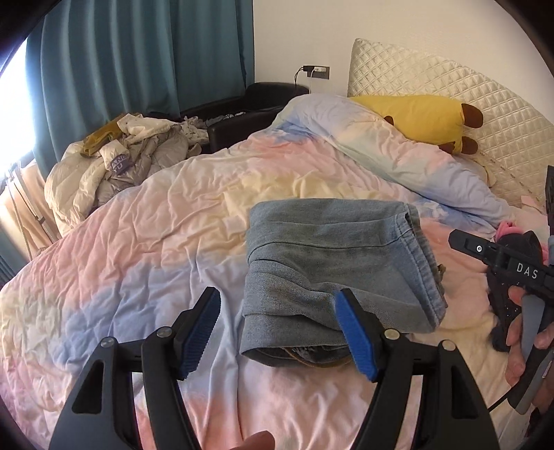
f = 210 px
Query: what is distance of point x=141, y=157 to the camera
(1) 38.9 centimeters (2) 79.4 centimeters
Result: (2) 79.4 centimeters
Query: which of point x=213, y=88 and point x=347, y=276 does the camera see from farther away
(1) point x=213, y=88 (2) point x=347, y=276
Result: (1) point x=213, y=88
Query: Please report the distance between the lens and point x=226, y=390.
(1) 20.9 centimeters (2) 75.5 centimeters (3) 143.5 centimeters (4) 39.7 centimeters
Result: (1) 20.9 centimeters
Query: Which sits in front relative to the camera, point x=204, y=62 or point x=320, y=379?
(1) point x=204, y=62 (2) point x=320, y=379
Result: (2) point x=320, y=379
Query: What's the z-distance of point x=191, y=382 from the camera?
(1) 30.5 centimeters (2) 21.4 centimeters
Result: (2) 21.4 centimeters
Query: How far is point x=204, y=62 located from point x=320, y=379?
(1) 618.9 centimeters (2) 93.5 centimeters (3) 175.6 centimeters (4) 329.6 centimeters
Result: (3) 175.6 centimeters
